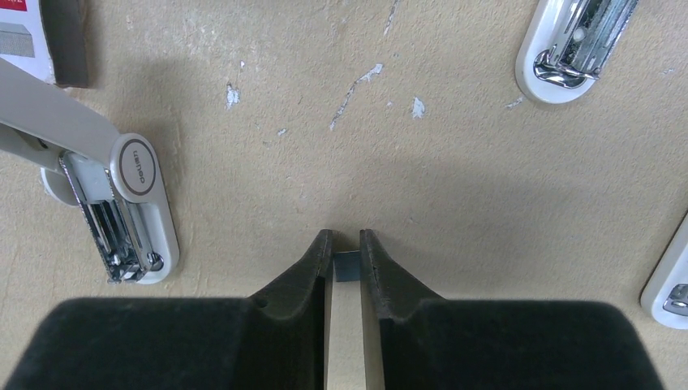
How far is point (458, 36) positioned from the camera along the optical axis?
0.13m

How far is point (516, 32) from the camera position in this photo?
0.12 m

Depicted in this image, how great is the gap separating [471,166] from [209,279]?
12.6 centimetres

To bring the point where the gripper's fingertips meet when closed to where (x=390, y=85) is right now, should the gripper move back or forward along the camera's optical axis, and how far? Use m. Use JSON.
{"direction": "back", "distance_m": 0.018}

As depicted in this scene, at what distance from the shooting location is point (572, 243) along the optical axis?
0.497 ft

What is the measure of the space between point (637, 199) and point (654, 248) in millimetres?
26

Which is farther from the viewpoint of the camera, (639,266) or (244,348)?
(639,266)

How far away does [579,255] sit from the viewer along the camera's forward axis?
153 millimetres

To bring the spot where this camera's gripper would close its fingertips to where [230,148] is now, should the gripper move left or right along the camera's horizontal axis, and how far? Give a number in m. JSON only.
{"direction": "left", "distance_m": 0.046}

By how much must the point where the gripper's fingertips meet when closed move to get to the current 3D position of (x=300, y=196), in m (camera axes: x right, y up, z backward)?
(-0.019, 0.017, 0.002)

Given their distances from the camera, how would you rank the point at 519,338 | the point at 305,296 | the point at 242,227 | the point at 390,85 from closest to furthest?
the point at 519,338
the point at 305,296
the point at 390,85
the point at 242,227

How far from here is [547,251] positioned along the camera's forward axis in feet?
0.50

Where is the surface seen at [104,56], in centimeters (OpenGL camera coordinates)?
(-9.2, 5.4, -13.1)

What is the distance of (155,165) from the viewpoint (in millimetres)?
141

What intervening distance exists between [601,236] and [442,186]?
0.07 metres

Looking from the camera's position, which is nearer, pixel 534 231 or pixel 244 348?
pixel 244 348

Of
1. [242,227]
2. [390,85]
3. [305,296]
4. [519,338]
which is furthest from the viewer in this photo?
[242,227]

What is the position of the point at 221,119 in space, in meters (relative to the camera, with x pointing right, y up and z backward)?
(-0.050, 0.032, -0.137)

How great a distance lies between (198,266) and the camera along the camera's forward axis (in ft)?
0.52

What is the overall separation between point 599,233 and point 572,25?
0.287ft

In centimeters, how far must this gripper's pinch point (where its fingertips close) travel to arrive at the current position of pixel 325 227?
1.0

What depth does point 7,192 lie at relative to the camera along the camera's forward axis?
14.9 cm

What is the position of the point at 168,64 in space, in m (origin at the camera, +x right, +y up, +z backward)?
(-0.068, 0.051, -0.131)

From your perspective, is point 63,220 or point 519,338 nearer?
point 519,338

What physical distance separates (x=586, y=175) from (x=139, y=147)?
17.6 centimetres

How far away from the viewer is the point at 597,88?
13.0 cm

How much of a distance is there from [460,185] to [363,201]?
0.131 ft
